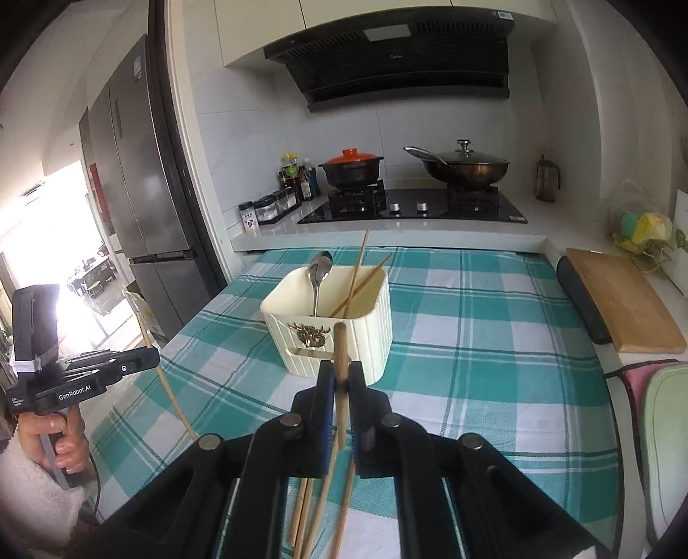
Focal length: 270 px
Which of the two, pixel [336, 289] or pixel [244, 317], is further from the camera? Pixel [244, 317]
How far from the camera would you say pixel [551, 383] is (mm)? ~275 mm
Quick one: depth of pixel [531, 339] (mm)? ~353 mm
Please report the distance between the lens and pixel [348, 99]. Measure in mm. ~897 mm
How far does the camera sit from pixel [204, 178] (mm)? ~748 mm
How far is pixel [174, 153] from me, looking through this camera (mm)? ~679 mm
